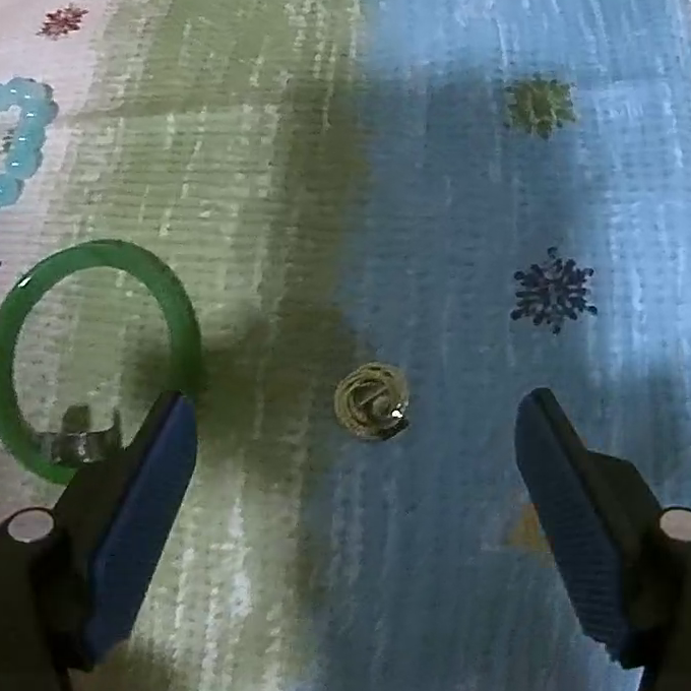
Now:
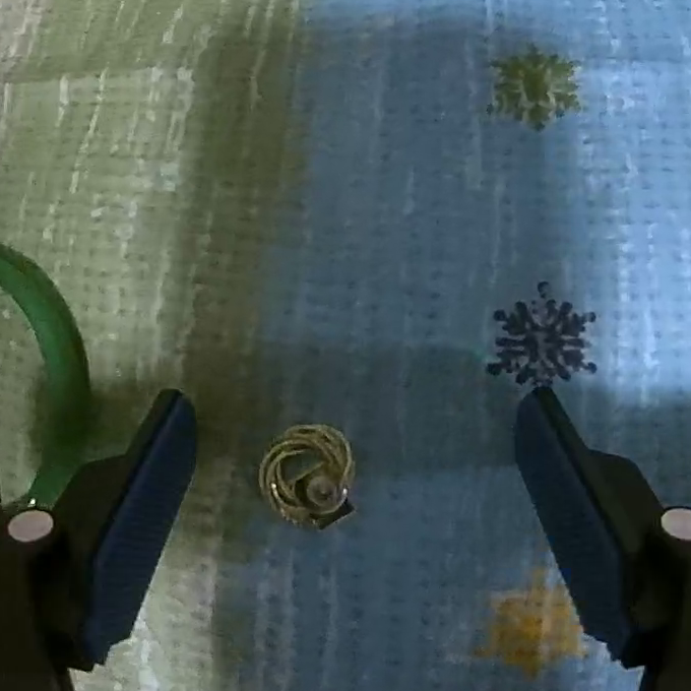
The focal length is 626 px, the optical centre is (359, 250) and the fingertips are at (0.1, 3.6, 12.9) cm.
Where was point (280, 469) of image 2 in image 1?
[352, 397]
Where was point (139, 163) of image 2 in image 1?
[237, 176]
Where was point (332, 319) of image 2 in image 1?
[392, 284]
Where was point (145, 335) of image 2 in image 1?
[247, 303]
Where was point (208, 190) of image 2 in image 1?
[294, 194]
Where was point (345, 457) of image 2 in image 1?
[401, 387]
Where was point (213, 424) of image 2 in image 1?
[301, 364]
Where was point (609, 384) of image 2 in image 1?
[608, 322]
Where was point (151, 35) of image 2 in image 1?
[239, 78]
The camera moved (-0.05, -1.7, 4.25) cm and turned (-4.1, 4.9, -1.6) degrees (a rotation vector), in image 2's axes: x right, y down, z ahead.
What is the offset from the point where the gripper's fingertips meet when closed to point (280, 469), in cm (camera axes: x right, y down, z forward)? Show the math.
Same point in image 1: (352, 397)
Lens distortion: small
Without the rotation = (352, 397) rotated by (4.1, -4.9, 1.6) degrees = (295, 350)
Parallax in y = 350 - 469 = -119 px
Pixels from centre = 350 - 250 = 100 px
Depth = (focal length × move down - pixels from centre × move ahead) / parallax = (626 × (-1.7) - 100 × 4.25) / (-119) = (-1064.2 - 425) / (-119) = -1489.2 / (-119) = 12.5 cm
Right of the camera ≈ -1.6 cm
Down from the camera ≈ 4.6 cm
From the fingertips = (right, down, depth) - fingertips = (-1.6, 4.6, 12.5) - (0.1, 3.6, 12.9) = (-1.7, 1.0, -0.4) cm
Is that point where the fingertips would close? yes
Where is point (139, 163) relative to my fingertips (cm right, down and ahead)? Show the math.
Same point in image 1: (237, 176)
Lens distortion: too large to triangulate
Depth ≈ 14.3 cm
Right of the camera ≈ -5.3 cm
Down from the camera ≈ -2.1 cm
From the fingertips = (right, down, depth) - fingertips = (-5.3, -2.1, 14.3) - (0.1, 3.6, 12.9) = (-5.4, -5.7, 1.4) cm
Is that point where the fingertips would close? no
